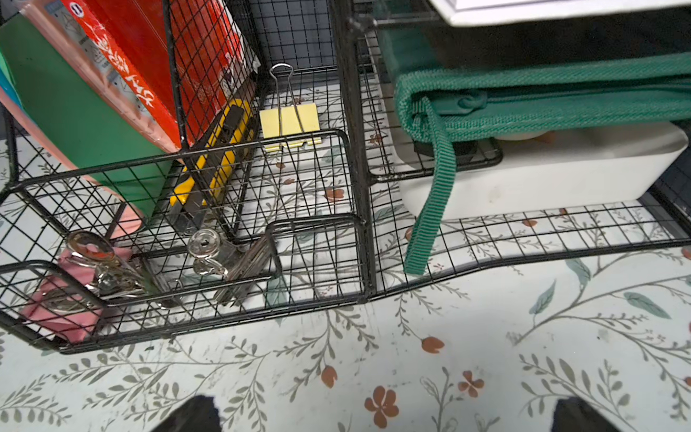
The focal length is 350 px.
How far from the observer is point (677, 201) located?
8.90 inches

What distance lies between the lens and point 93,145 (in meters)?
0.254

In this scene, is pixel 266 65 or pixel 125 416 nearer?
pixel 125 416

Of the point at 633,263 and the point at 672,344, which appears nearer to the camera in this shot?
the point at 672,344

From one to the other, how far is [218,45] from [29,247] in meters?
0.208

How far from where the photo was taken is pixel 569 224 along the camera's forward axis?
238 mm

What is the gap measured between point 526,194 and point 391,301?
10.8cm

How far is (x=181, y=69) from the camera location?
28.9 cm

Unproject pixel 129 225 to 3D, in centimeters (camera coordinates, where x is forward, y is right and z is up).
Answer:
(28.4, -15.7, -0.6)

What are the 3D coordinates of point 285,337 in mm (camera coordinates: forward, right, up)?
(216, -34, -67)

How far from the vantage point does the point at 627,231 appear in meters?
0.228

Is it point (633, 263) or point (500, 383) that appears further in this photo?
point (633, 263)

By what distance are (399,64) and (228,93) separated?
9.05 inches

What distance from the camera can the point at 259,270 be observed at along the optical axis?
0.244 metres

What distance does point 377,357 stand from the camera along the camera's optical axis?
0.200 metres

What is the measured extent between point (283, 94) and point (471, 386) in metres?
0.327

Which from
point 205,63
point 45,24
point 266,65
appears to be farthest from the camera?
point 266,65

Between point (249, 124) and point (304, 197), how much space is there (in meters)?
0.109

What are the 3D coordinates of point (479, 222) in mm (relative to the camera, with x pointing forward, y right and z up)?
(249, 99, -4)

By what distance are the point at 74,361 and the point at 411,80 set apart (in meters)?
0.237

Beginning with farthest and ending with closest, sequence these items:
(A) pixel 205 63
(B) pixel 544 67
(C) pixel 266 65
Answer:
(C) pixel 266 65, (A) pixel 205 63, (B) pixel 544 67

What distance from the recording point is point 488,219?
0.250 meters

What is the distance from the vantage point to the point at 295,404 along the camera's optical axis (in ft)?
0.625
